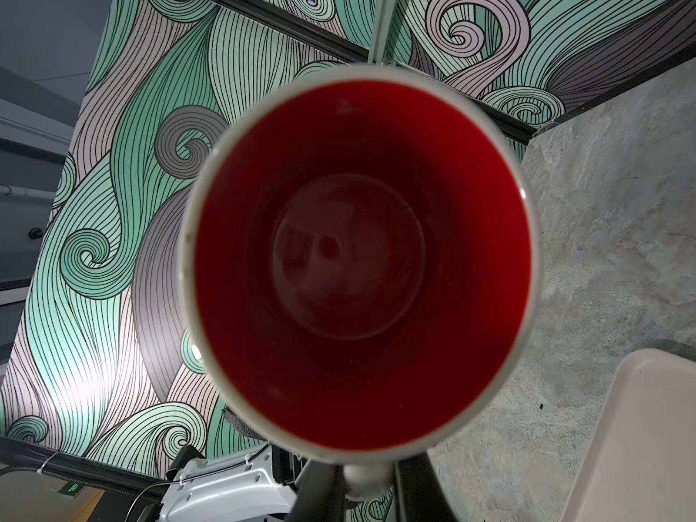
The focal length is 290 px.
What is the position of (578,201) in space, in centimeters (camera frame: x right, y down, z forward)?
(36.2, -8.7, 43.4)

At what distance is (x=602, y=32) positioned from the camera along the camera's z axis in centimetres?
38.6

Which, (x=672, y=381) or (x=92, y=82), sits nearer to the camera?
(x=672, y=381)

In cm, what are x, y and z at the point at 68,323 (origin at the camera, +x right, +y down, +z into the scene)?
(-61.8, 13.0, 70.4)

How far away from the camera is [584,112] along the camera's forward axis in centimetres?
48.3

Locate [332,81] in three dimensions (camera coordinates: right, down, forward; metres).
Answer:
(-0.003, -0.038, 0.067)

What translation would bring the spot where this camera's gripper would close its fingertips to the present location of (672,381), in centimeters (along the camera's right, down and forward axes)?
(29.0, 5.4, 15.3)

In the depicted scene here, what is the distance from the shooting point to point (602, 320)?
335 millimetres

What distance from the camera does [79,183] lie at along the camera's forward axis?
0.676 metres

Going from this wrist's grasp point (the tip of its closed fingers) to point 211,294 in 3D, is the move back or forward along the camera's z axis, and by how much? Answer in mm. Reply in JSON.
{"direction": "back", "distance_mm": 22}

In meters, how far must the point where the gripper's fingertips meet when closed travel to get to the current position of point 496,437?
0.469

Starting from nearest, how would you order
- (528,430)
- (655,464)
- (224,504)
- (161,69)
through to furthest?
(655,464) < (224,504) < (528,430) < (161,69)

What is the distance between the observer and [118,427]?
0.726 meters

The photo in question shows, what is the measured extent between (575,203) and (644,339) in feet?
0.747

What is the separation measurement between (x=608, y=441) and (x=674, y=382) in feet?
0.282

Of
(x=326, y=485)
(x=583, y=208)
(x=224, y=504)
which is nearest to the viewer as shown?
(x=326, y=485)

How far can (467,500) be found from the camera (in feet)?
1.532

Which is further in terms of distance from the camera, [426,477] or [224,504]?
[224,504]

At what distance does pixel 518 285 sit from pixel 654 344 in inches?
13.38

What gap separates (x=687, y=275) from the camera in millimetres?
262

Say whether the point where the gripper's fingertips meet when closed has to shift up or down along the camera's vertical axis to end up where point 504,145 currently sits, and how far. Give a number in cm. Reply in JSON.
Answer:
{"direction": "up", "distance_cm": 7.4}

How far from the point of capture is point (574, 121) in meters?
0.503

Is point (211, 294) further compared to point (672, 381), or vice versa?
point (672, 381)

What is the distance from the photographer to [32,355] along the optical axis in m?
0.710

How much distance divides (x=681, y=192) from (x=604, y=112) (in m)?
0.216

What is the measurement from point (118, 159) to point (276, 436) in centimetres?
81.2

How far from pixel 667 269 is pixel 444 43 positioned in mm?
484
